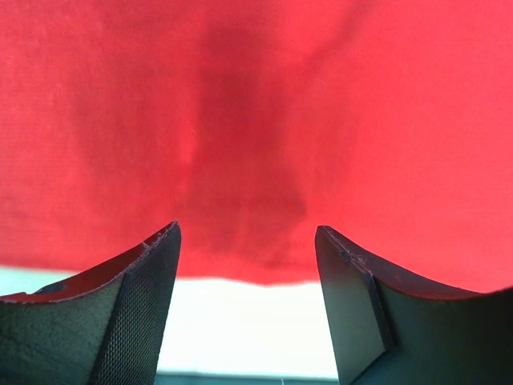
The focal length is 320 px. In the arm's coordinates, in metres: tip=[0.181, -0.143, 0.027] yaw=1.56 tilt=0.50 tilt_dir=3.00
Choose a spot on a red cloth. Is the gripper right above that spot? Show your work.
Red cloth: at (255, 123)
Going straight down, the gripper lands at: (247, 213)
Error right in the picture ≈ 0.003 m
Error up in the picture ≈ 0.048 m
Picture right, in the arm's axes = (cos(yaw), sin(yaw)) = (cos(1.56), sin(1.56)) = (0.011, 1.000)
Picture up, in the arm's axes = (-sin(yaw), cos(yaw)) = (-1.000, 0.011)
Move = error right × picture right + error up × picture up = 0.003 × (0.011, 1.000) + 0.048 × (-1.000, 0.011) = (-0.048, 0.004) m
Goal = tip + move = (0.181, -0.143) + (-0.048, 0.004) = (0.133, -0.139) m
Length of the move = √((-0.048)² + 0.004²) = 0.048 m
Lined up (within 0.02 m)? 0.048 ≥ 0.02, so no
